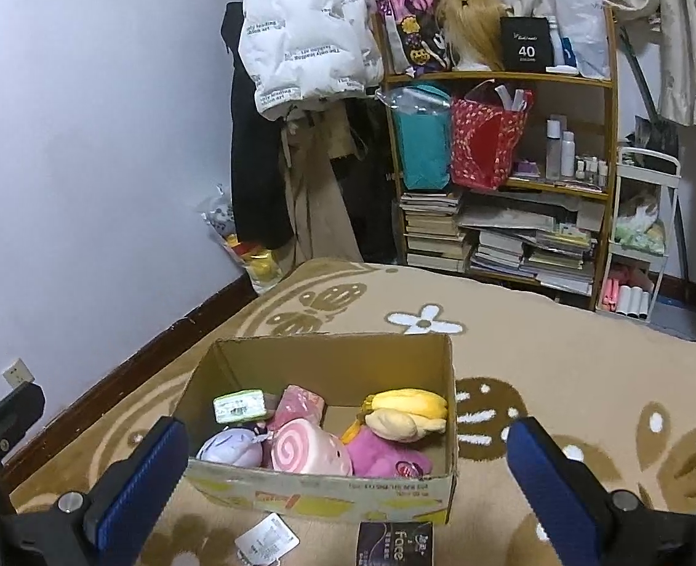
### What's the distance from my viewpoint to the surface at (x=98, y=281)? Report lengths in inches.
40.8

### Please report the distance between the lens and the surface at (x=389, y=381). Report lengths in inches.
15.0

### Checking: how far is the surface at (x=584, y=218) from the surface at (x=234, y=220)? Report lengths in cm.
113.7

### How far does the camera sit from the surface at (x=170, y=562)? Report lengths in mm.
267

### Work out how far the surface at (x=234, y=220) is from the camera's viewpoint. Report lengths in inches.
48.5

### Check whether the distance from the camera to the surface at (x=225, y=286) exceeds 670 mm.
yes

